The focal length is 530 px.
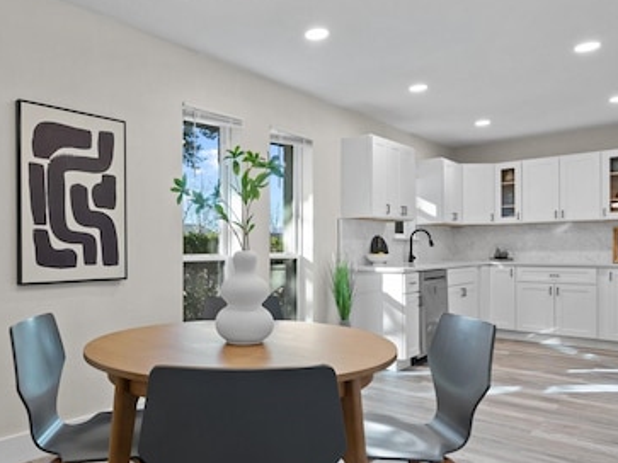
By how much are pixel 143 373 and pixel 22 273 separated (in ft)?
5.41

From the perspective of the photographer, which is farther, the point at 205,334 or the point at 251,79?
the point at 251,79

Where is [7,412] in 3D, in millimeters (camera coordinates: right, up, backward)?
(-1579, -953, -2552)

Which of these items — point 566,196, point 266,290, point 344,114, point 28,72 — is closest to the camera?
point 266,290

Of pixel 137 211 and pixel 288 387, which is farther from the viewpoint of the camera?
pixel 137 211

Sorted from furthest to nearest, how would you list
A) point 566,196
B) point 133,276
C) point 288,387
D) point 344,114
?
point 566,196, point 344,114, point 133,276, point 288,387

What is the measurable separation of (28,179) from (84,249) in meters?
0.51

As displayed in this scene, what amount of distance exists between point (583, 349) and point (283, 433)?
5979mm

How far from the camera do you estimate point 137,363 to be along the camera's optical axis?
1.46 meters

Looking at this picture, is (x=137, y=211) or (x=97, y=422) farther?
(x=137, y=211)

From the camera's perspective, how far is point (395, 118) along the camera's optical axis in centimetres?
604

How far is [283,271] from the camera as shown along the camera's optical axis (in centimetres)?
476

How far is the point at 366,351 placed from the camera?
1.75m

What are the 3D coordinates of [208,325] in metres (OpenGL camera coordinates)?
(-0.43, -0.40, -2.21)

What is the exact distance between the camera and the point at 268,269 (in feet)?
14.5

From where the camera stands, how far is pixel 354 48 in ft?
12.7

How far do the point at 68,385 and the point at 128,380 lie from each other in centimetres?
179

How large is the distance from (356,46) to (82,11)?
1855 mm

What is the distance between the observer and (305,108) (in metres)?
4.92

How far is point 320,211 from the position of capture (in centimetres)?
505

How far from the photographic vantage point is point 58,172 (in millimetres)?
2786

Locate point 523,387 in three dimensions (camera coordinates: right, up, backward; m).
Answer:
(1.67, -1.25, -4.56)

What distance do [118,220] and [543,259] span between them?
5.79 meters
